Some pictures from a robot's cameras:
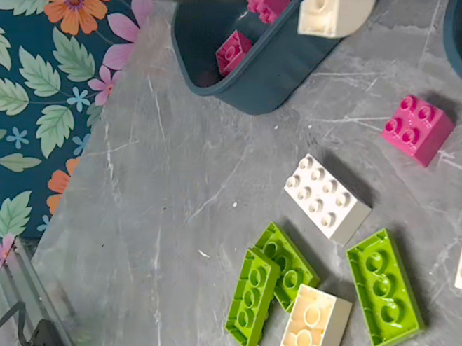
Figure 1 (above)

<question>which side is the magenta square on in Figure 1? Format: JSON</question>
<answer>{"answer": "right"}</answer>
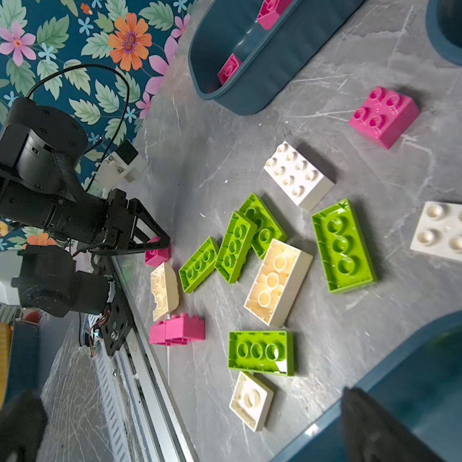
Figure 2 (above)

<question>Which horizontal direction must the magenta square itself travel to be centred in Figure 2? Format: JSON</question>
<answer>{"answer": "left"}</answer>
